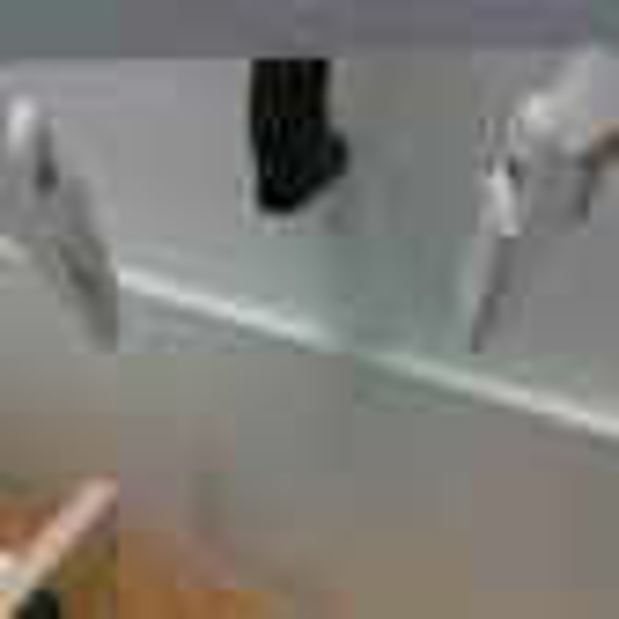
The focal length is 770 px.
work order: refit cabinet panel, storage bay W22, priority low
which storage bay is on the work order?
w22
Work out whether the dark vertical handle at <298, 136> or the point at <195, 394> is the more distant one.
The point at <195, 394>.
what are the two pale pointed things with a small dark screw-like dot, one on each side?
the gripper's fingers
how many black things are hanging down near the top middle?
there's just one.
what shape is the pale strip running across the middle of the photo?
long, thin and straight
